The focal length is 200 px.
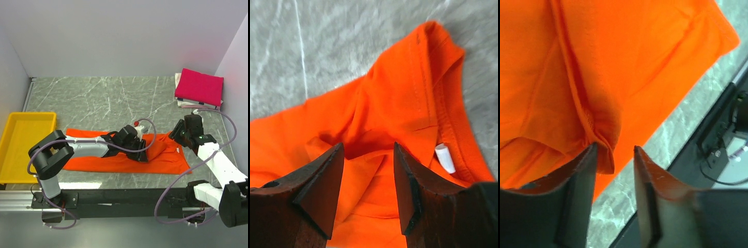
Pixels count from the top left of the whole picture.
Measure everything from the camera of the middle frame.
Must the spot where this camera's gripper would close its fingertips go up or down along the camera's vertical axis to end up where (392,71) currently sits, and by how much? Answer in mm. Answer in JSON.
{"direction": "up", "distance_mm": 62}

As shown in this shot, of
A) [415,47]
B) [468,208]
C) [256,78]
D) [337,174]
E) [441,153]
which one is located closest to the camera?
[468,208]

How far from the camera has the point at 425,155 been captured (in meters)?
0.19

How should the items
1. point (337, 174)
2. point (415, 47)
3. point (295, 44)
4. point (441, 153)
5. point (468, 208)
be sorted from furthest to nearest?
point (295, 44), point (441, 153), point (415, 47), point (337, 174), point (468, 208)

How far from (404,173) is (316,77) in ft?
0.61

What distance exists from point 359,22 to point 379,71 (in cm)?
6.4

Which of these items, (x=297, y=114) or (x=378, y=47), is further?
(x=297, y=114)

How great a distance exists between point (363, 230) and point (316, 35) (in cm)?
24.3

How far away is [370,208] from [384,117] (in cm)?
12.2

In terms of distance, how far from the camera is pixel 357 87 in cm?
20.4

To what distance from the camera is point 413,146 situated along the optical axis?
0.632 feet

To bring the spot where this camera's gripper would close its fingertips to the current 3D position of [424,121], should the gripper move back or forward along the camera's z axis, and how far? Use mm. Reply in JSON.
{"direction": "forward", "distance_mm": 24}

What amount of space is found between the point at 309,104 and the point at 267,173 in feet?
0.50

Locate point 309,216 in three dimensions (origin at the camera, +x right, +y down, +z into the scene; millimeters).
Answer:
(-24, 34, 75)

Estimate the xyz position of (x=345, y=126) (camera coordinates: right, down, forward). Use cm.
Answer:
(-3.0, 0.2, 21.3)

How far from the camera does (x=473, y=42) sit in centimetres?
16.6

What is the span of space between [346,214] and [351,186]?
0.155 ft

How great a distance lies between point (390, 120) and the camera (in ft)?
0.61

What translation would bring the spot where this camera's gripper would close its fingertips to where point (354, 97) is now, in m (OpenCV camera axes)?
(-0.015, -0.043, 0.052)

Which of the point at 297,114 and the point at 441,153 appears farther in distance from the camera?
the point at 297,114

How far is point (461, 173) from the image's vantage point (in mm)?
192

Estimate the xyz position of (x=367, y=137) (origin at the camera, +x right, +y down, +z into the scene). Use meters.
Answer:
(-0.006, 0.014, 0.212)

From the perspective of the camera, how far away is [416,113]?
0.564 feet

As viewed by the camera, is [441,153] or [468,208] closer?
[468,208]

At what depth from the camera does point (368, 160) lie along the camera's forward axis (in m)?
0.21

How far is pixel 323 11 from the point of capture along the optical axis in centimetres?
21.4

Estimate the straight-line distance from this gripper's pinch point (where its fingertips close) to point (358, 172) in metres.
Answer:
0.08
